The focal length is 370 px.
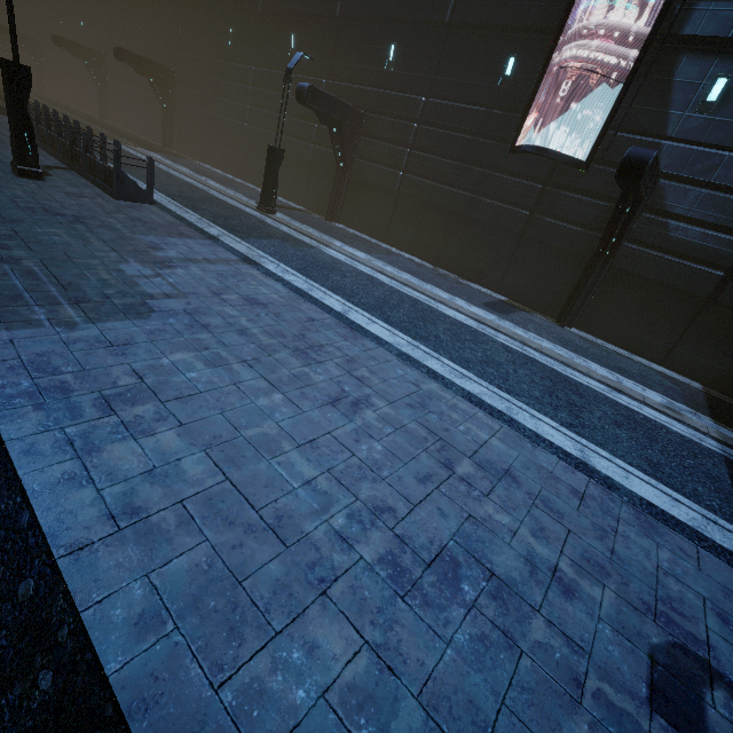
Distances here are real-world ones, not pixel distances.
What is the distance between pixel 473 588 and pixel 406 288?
9.18 meters

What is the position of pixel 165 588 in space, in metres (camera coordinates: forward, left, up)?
(2.35, 1.29, -1.42)

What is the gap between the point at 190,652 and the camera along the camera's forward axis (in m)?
2.10

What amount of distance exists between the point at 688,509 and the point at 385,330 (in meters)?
5.42

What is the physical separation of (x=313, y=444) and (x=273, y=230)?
1081 cm

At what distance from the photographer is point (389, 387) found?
5.48 meters

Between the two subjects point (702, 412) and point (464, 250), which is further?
point (464, 250)

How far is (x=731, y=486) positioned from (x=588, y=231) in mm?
9277

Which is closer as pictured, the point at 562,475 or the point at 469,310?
the point at 562,475

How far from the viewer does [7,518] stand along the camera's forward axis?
2.69 m

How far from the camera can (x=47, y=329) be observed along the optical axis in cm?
431

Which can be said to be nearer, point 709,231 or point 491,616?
point 491,616

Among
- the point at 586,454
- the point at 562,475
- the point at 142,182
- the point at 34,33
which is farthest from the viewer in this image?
the point at 34,33

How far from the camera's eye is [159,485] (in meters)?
2.97

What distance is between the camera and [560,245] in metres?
12.9

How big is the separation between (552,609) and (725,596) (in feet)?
7.43

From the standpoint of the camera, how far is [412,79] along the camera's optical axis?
1530 centimetres

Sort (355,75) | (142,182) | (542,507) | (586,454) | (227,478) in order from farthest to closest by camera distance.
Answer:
(355,75), (142,182), (586,454), (542,507), (227,478)

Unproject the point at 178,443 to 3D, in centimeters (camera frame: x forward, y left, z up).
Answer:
(339, 175, -72)

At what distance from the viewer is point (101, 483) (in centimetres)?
284

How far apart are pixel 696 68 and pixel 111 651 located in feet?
54.7

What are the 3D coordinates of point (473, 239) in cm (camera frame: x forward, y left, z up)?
(1500, -438, 518)

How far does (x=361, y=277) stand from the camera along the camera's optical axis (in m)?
10.7
